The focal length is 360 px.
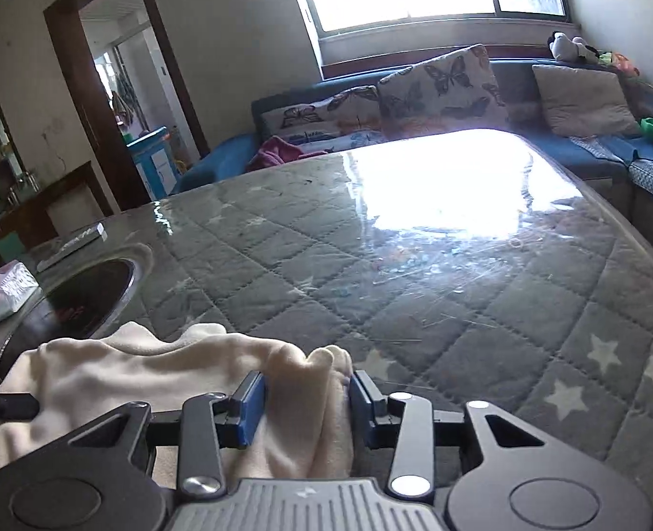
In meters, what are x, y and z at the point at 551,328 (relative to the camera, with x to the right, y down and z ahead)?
(0.128, 0.033, 0.171)

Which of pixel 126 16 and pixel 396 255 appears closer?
pixel 396 255

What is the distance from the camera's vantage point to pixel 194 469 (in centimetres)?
5.8

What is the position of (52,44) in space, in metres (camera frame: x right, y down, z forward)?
(-1.841, -1.610, 1.566)

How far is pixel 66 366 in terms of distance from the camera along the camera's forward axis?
0.200 m

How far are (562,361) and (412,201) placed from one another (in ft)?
0.727

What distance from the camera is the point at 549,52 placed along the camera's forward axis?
5.771ft

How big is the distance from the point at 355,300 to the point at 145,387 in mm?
141

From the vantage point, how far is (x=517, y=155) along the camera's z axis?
39.4 centimetres

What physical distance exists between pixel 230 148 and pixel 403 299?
1.532 m

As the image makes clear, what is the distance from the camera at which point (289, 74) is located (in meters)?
1.782

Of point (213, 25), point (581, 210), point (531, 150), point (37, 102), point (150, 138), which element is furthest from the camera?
point (150, 138)

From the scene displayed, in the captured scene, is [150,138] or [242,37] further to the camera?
[150,138]

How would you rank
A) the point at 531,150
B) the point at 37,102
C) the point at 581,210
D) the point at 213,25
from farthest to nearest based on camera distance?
the point at 37,102, the point at 213,25, the point at 531,150, the point at 581,210

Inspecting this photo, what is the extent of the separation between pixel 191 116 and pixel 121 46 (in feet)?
8.541

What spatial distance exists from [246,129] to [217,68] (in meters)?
0.416

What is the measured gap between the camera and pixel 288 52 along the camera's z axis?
1.714m

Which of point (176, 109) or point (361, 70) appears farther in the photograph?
point (176, 109)

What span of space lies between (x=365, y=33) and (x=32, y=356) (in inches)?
102.22

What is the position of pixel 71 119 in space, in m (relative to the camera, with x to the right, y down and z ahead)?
(-1.764, -1.083, 1.895)

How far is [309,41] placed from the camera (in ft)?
5.521

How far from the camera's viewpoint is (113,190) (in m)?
2.199

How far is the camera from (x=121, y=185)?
88.67 inches
